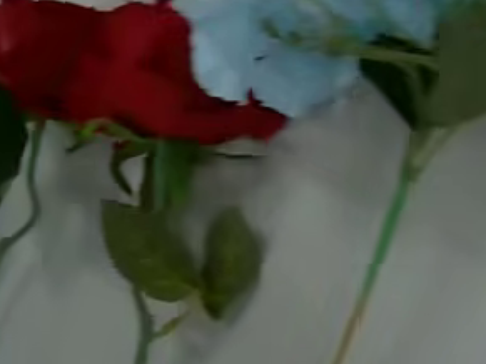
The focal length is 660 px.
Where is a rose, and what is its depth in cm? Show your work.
Pixel: (137, 65)
Opposite edges: (123, 126), (143, 4)
Size in pixels = √((143 − 123)² + (126 − 4)²) = 124 px
Physical size ≈ 5.2 cm
Distance from the camera = focal length × physical size / size in pixels = 660 × 5.2 / 124 = 27.7 cm
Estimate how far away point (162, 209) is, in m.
0.291
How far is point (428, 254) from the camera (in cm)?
25.2
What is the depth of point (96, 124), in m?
0.279
